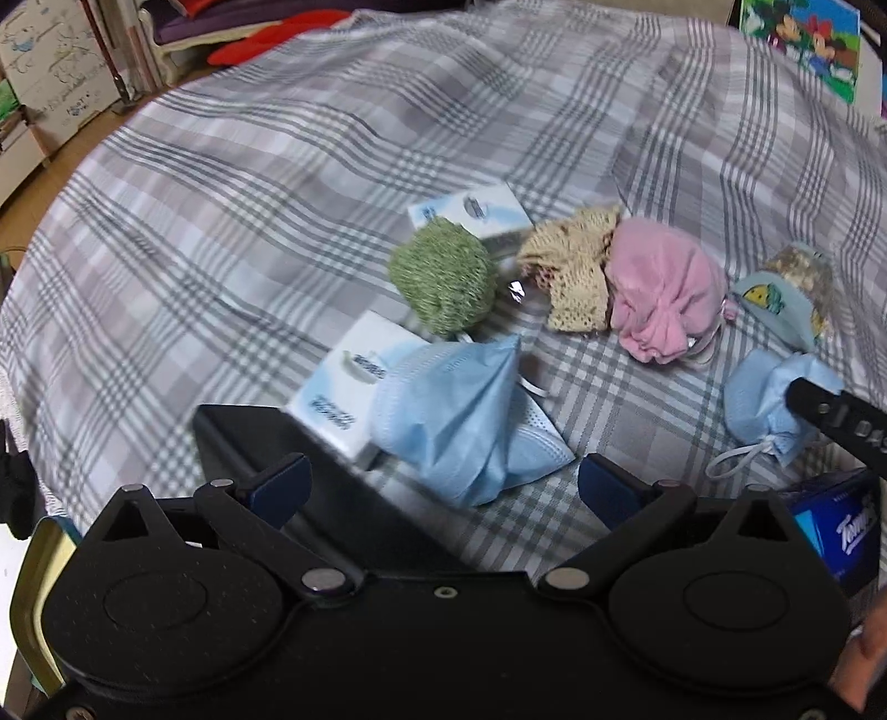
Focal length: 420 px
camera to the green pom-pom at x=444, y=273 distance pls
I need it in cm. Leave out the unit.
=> 20
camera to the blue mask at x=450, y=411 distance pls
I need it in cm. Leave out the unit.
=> 17
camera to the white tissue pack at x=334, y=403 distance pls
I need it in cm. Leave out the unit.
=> 20
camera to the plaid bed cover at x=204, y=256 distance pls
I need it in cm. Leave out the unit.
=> 28
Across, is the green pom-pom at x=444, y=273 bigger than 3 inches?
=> No.
